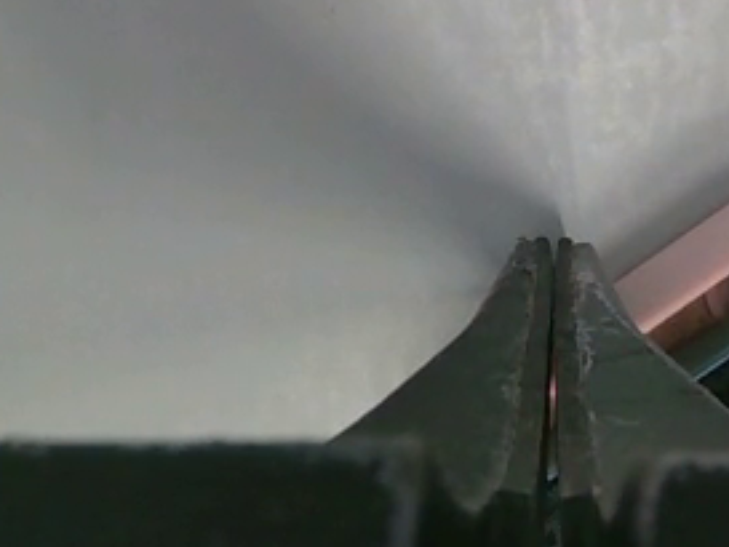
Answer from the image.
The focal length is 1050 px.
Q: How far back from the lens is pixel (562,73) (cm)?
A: 12.9 centimeters
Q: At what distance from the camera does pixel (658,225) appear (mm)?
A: 142 millimeters
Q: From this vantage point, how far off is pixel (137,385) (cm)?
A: 14.4 centimeters
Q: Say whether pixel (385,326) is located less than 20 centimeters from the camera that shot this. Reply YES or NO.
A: YES
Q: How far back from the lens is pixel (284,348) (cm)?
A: 14.4 centimeters
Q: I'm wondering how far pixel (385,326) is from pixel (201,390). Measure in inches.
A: 1.0 inches
